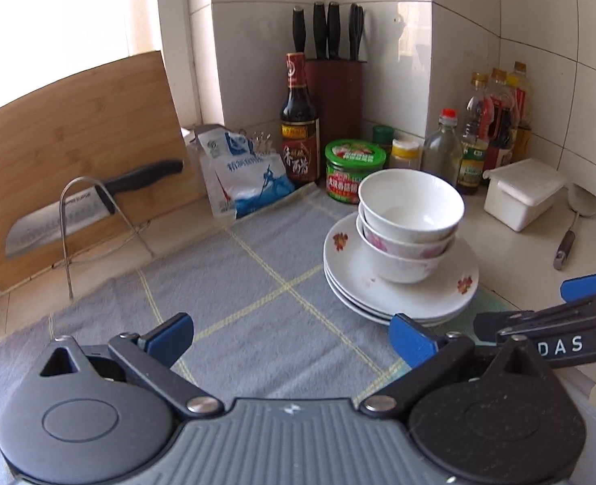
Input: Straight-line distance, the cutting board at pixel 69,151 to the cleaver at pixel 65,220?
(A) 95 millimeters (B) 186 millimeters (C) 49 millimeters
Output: A
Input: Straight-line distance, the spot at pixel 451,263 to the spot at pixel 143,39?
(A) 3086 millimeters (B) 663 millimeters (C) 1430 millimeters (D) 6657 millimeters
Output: B
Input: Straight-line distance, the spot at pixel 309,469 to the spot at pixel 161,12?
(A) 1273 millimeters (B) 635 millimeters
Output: B
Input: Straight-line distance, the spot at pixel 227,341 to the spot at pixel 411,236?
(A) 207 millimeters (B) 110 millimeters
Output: A
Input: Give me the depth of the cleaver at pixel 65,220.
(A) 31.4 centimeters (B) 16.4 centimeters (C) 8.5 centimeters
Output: A
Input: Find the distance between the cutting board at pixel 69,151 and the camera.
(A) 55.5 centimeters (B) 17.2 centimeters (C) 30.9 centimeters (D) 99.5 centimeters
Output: C
